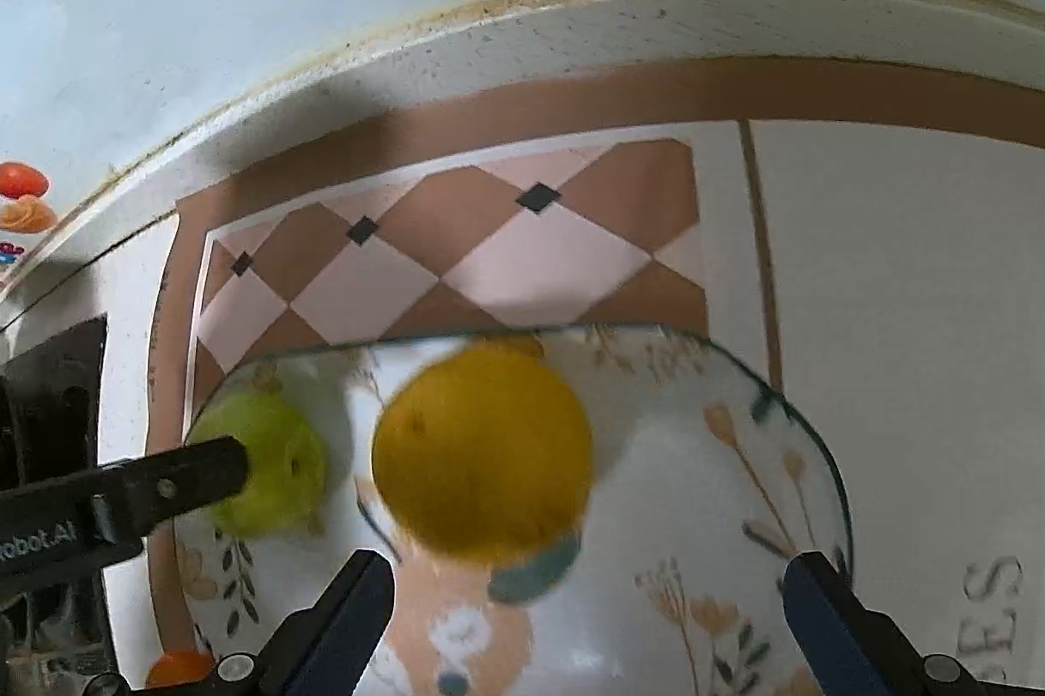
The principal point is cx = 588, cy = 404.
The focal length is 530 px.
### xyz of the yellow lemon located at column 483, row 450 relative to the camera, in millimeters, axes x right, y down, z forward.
(-24, 9, 124)

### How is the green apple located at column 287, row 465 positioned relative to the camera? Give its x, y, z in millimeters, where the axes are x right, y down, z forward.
(-102, 19, 161)

